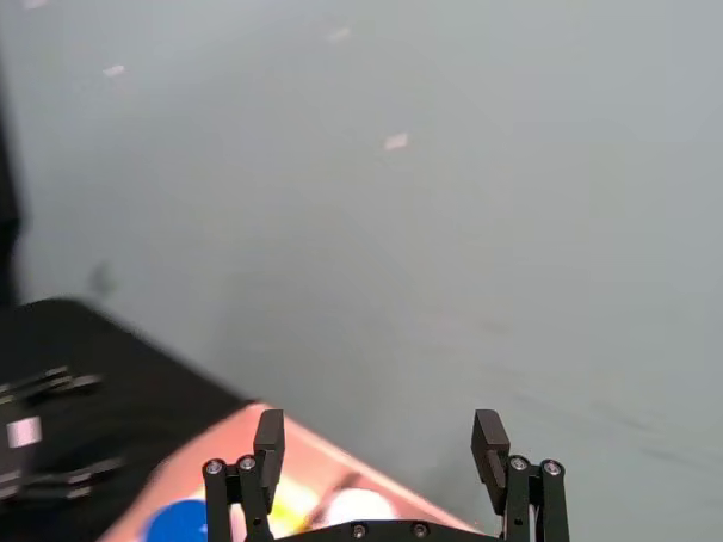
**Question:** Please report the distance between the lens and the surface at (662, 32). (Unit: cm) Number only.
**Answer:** 32.7

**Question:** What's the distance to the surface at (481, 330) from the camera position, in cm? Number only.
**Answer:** 44.1

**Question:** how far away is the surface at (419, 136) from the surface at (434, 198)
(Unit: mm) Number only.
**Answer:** 58

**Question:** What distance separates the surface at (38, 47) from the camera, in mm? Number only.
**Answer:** 709

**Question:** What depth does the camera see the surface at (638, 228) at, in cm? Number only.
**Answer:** 35.8

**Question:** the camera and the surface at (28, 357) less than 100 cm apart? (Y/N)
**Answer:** Y

